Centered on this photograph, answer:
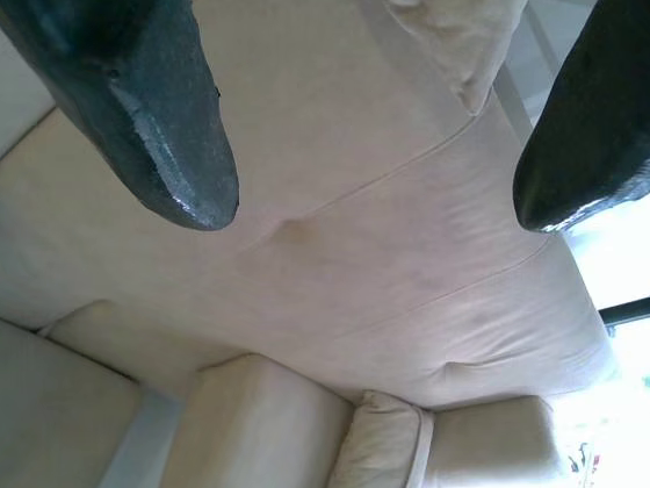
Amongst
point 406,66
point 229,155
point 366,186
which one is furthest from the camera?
point 366,186

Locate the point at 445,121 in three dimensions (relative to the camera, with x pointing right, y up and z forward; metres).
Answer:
(0.135, 0.138, 0.524)

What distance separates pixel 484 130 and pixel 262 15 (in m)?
0.285

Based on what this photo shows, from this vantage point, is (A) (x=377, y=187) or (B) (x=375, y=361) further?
(B) (x=375, y=361)

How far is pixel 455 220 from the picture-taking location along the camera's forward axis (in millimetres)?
650

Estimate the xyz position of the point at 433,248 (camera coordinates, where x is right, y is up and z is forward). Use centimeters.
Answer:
(16.5, -0.6, 70.2)

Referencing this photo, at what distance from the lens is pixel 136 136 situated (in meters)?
0.063

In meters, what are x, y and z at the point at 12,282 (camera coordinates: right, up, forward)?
(-0.565, -0.070, 0.834)

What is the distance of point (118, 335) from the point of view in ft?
3.090

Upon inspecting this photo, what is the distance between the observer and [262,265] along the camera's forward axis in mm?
743

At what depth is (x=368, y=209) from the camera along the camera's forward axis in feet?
2.069

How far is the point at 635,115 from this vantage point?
6.4 centimetres

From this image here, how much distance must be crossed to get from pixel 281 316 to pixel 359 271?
0.187m

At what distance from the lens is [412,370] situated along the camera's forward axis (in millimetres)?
967

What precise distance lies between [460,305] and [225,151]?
0.786 metres

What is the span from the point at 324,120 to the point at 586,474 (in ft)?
4.813

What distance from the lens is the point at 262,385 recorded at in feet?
3.060

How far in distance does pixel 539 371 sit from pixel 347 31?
845 millimetres

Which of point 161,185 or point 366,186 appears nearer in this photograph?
point 161,185

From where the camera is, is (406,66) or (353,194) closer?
(406,66)

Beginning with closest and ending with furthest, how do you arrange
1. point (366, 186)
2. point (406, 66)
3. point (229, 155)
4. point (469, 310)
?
point (229, 155) < point (406, 66) < point (366, 186) < point (469, 310)

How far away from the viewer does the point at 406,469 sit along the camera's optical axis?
3.392 ft

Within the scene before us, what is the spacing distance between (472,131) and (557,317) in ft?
1.639
